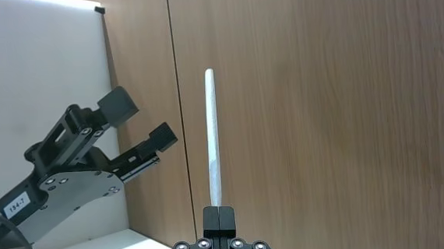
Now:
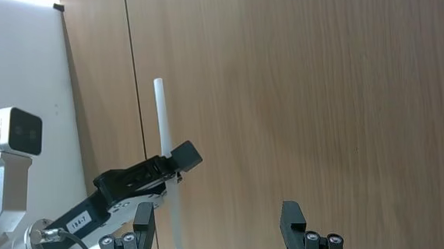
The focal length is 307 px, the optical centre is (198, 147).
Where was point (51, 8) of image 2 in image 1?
[91, 10]
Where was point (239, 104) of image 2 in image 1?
[289, 108]
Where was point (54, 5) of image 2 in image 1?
[95, 8]
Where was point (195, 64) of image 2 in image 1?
[242, 66]
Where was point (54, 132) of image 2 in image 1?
hidden
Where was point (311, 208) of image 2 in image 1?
[370, 219]
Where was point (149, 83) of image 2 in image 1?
[192, 85]
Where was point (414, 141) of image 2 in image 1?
out of view
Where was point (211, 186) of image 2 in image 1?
[256, 191]
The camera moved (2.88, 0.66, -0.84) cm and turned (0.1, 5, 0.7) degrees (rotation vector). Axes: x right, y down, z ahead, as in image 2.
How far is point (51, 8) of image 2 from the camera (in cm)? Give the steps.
In image 1: (91, 10)
Lens distortion: small
With the camera's turn undone = (91, 10) rotated by (-0.1, -5, -0.7) degrees = (58, 7)
Parallax in x = 58 - 51 = 7 px, too small to triangulate
Depth: about 83.3 cm
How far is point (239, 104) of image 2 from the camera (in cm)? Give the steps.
In image 1: (289, 108)
Lens distortion: small
With the camera's turn undone = (289, 108) rotated by (-0.1, -5, -0.7) degrees = (260, 108)
Parallax in x = 260 - 239 = 21 px
Pixels from centre = 260 - 198 = 62 px
Depth = (focal length * move right - pixels from centre * move ahead) / parallax = (307 * 2.88 - 62 * (-0.84)) / 21 = (884.16 - (-52.08)) / 21 = 936.24 / 21 = 44.6 cm
